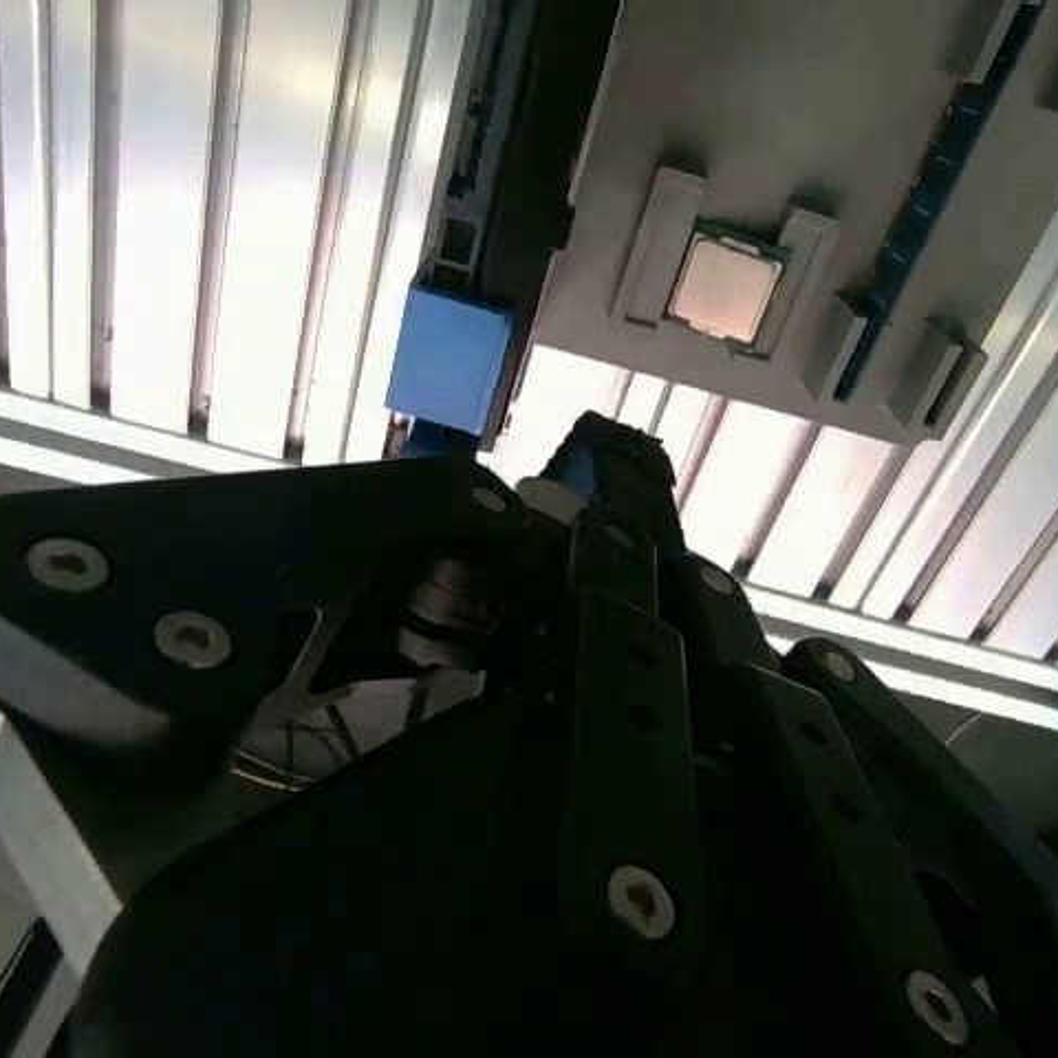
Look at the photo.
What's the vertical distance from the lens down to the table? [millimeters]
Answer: 323
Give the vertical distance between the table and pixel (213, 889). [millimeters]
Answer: 287
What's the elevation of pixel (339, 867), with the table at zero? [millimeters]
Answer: 282
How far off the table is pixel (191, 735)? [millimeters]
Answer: 275
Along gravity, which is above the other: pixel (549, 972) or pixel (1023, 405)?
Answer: pixel (549, 972)
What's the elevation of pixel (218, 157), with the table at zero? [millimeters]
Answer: 0
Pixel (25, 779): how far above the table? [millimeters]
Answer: 277
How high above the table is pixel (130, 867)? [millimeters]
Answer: 283
